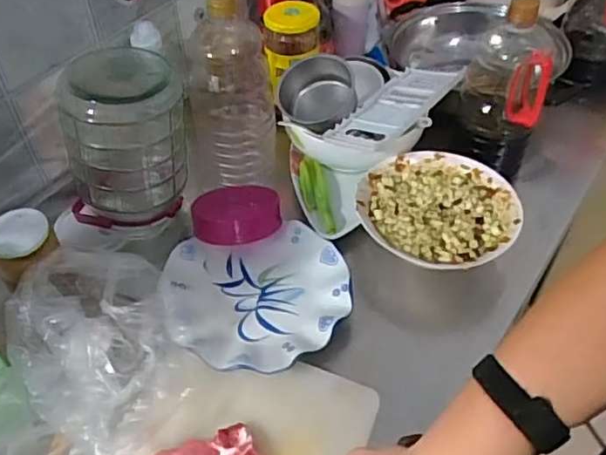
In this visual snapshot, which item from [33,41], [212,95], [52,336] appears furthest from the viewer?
[212,95]

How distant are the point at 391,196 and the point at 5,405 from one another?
1.634 feet

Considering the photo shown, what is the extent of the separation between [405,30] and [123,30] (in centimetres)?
50.7

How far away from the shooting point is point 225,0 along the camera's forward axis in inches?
26.00

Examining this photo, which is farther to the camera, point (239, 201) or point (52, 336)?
point (239, 201)

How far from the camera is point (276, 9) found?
0.843 meters

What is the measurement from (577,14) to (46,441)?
98.6cm

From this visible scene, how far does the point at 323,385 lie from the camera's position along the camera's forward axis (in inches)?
24.85

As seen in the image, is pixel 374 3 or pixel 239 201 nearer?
pixel 239 201

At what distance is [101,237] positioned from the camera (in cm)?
77.3

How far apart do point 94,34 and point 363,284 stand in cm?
47.8

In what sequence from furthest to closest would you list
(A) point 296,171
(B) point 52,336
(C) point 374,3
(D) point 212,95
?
(C) point 374,3
(A) point 296,171
(D) point 212,95
(B) point 52,336

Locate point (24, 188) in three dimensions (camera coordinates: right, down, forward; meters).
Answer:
(-0.372, -0.052, 0.740)

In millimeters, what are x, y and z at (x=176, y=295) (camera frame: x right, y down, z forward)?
(-151, 81, 683)

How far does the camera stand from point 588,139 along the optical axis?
101.8 cm

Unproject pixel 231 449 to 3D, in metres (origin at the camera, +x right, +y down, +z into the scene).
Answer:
(-0.071, 0.216, 0.575)

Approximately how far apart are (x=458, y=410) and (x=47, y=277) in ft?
1.498

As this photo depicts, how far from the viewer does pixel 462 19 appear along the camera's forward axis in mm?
1042

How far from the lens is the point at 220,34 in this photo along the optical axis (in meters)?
0.718

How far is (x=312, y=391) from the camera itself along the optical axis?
0.627 m

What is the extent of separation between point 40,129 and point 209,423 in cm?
43.4

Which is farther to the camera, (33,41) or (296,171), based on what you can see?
(296,171)

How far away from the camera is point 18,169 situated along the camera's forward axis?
0.719 metres
